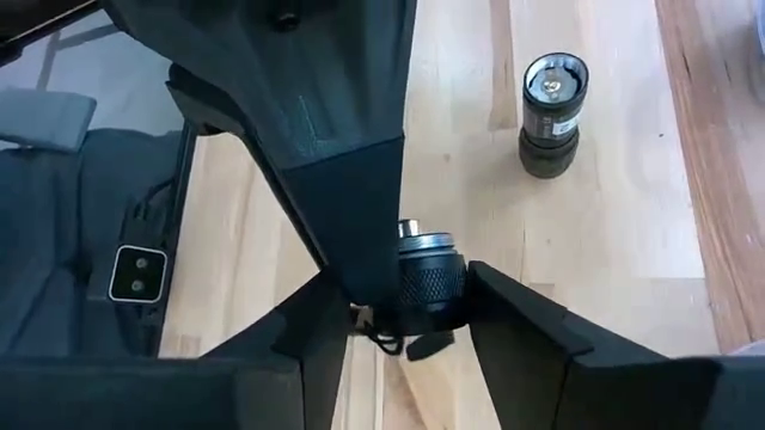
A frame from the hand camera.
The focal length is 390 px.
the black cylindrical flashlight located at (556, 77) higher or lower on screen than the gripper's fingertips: Higher.
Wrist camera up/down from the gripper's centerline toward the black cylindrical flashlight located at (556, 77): Up.
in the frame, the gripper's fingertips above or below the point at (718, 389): Above.
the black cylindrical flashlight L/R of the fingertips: Right.
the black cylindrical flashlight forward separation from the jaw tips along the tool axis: 9.9 centimetres.
